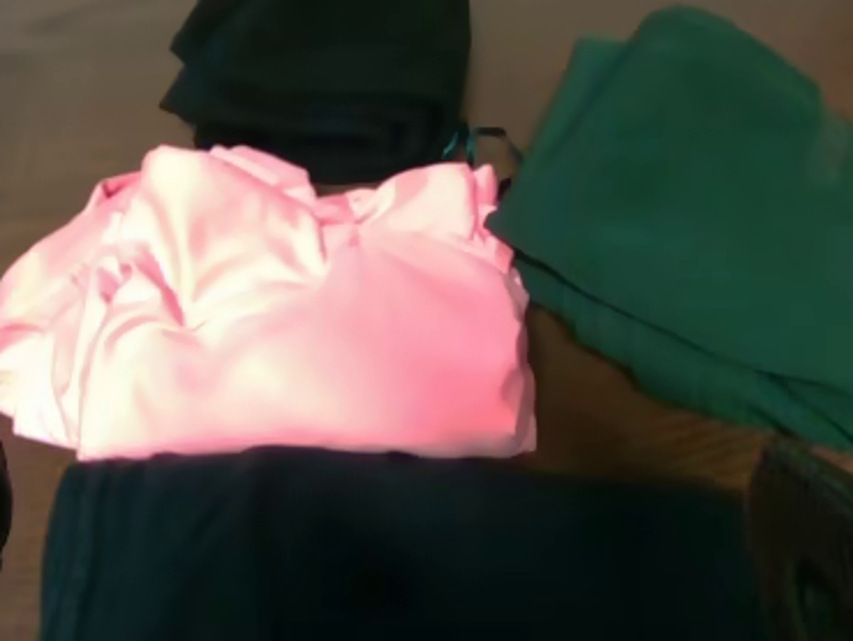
<question>From which side should air be blown at the green garment at (x=713, y=220) to move it away from the photo's middle, right or left?</question>
<answer>Left.</answer>
<question>To get the green garment at (x=713, y=220) out of the picture by the longest sideways route, do I slide it left or right?</question>
<answer>Left.</answer>
